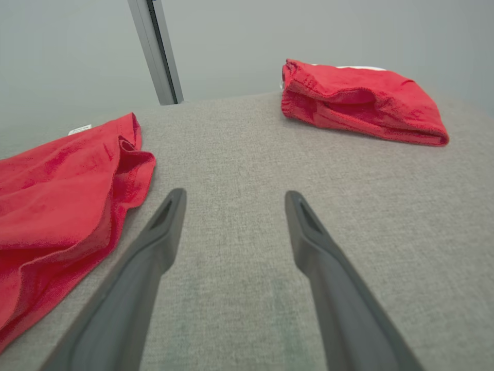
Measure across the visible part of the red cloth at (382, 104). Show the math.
Real size ≈ 14.0 cm
Endpoints: (283, 90), (438, 112)
Size in the image = √((438 - 283)² + (112 - 90)²) = 157 px
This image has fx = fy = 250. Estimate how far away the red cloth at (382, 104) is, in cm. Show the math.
Depth = focal length × real size / size in the image = 250 × 14.0 / 157 = 22.3 cm
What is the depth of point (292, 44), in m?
0.57
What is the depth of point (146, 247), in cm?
7.6
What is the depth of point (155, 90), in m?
0.62
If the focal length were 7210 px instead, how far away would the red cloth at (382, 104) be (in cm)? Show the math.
Depth = focal length × real size / size in the image = 7210 × 14.0 / 157 = 642.9 cm
